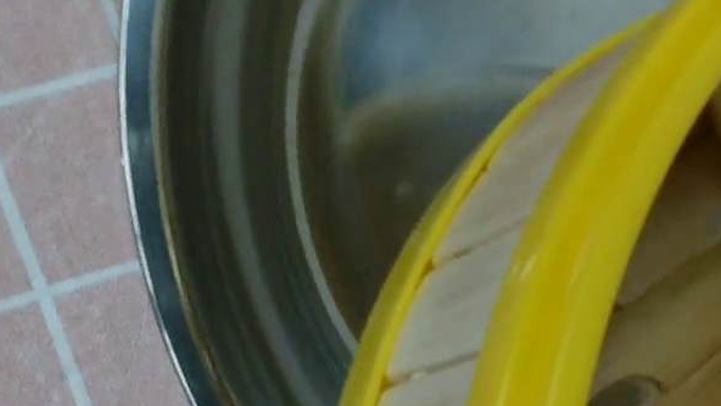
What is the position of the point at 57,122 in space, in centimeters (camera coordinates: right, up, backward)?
(-7.5, 2.0, -28.9)

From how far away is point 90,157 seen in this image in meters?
0.290

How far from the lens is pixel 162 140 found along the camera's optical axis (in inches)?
9.14

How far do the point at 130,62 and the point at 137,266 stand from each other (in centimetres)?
7.9

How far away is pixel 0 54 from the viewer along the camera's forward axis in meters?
0.288

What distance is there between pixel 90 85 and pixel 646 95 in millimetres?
204

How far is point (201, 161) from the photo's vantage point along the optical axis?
0.243m

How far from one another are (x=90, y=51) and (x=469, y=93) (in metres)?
0.096

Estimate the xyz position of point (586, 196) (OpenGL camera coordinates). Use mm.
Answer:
(22, 1, -106)

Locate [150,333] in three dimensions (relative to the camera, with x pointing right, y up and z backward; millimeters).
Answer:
(-55, -34, -293)

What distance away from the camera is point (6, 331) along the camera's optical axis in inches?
11.36

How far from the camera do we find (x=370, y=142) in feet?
0.923

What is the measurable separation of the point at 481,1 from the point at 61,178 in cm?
11.6

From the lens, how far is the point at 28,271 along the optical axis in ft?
0.948

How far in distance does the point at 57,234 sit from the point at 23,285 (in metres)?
0.016

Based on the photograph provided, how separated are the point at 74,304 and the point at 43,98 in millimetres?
52

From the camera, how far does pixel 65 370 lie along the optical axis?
29.0 cm

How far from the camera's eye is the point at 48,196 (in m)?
0.289
